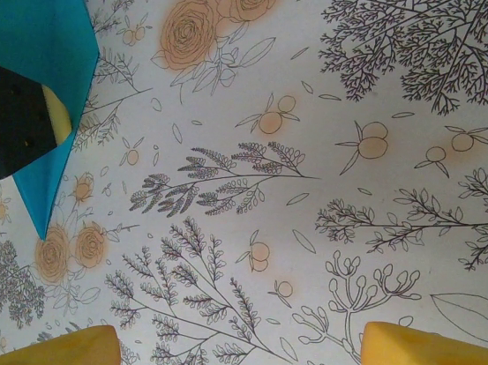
Q1. What lateral offset do the fingertips have to make up to be aligned with the teal-blue paper near (41, 38)? [centimeters] Leave out the unit. Positive means right.
A1. -14.5

Q2. Measured only along the gripper's pointing direction, how far away from the fingertips is the teal-blue paper near (41, 38)? [centimeters] Leave out the unit.
A2. 21.5

